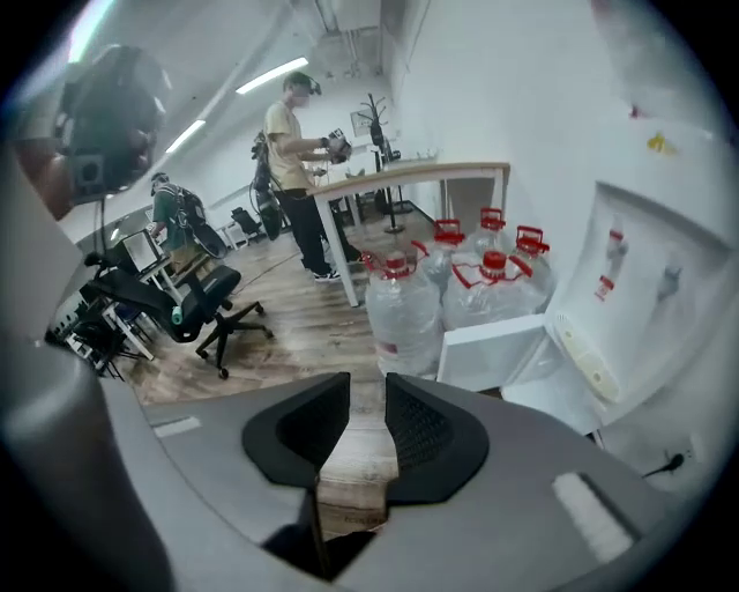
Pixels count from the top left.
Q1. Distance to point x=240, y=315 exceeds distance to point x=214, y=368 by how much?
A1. 24.4 cm.

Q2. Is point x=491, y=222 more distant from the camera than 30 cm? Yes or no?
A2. Yes.

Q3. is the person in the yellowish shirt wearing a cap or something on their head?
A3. yes, they've got dark headgear on.

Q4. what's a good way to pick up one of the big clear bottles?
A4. grab it by the red handle

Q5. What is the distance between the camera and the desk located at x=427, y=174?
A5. 69.8 cm.

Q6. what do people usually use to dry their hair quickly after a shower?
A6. a hair dryer

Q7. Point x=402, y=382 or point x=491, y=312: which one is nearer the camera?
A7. Point x=402, y=382.

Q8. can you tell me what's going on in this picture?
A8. a gripper's view of an office with a wood floor, where two people with backpacks stand near desks and an office chair, with big clear bottles and a white water dispenser on the right.

